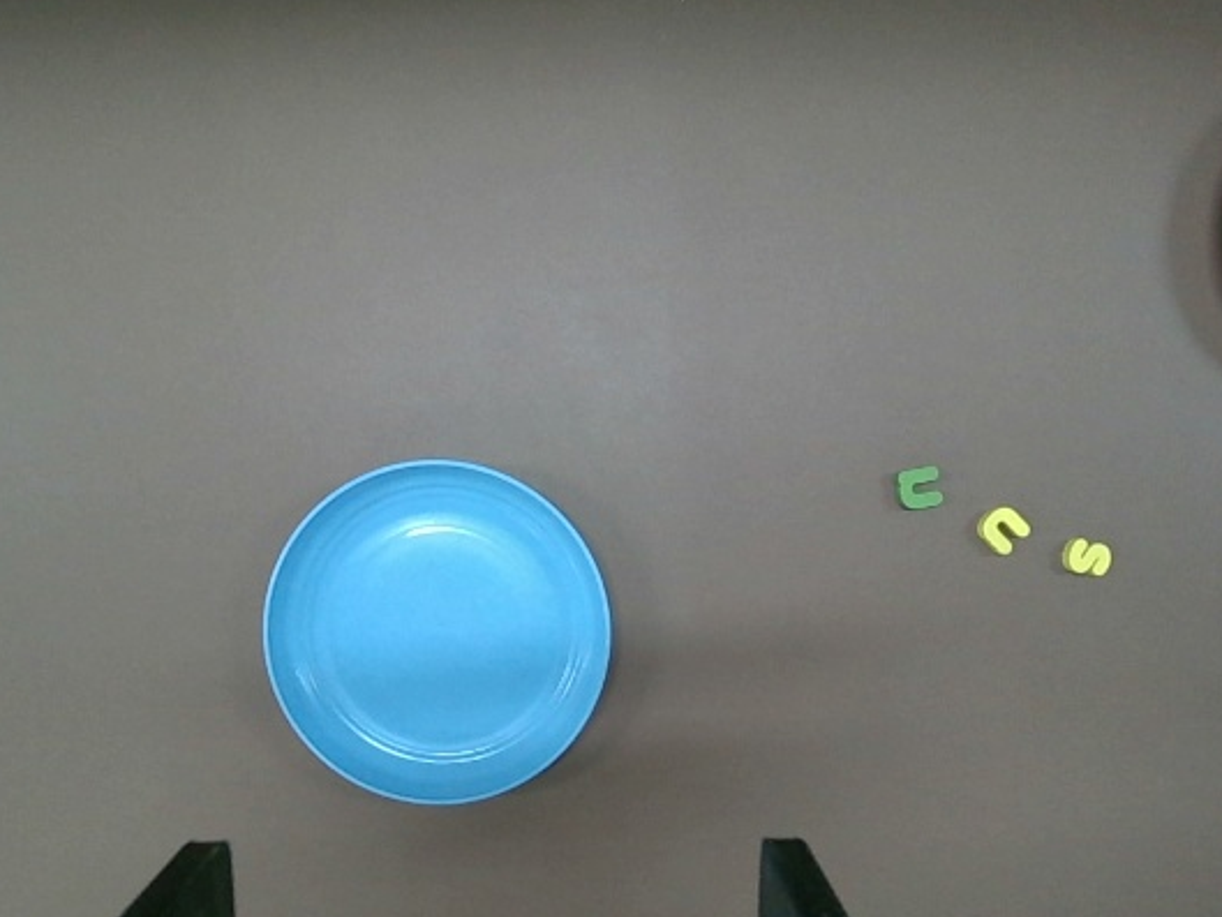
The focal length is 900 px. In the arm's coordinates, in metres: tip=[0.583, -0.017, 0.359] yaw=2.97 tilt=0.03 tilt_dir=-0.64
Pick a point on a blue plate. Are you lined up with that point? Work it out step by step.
Blue plate: pixel (437, 604)
Spot straight below the gripper: (553, 580)
Offset right in the picture ≈ -0.068 m
Offset up in the picture ≈ -0.012 m
Picture right, in the arm's axes = (cos(yaw), sin(yaw)) = (cos(2.97), sin(2.97)) = (-0.985, 0.171)
Picture up, in the arm's axes = (-sin(yaw), cos(yaw)) = (-0.171, -0.985)
Move = offset right · picture right + offset up · picture up = -0.068 · (-0.985, 0.171) + (-0.012) · (-0.171, -0.985) = (0.069, 0.000) m
Goal = tip + move = (0.583, -0.017) + (0.069, 0.000) = (0.652, -0.017) m
Length of the move = √(0.069² + 0.000²) = 0.069 m
Lined up (within 0.02 m)? 0.069 ≥ 0.02, so no
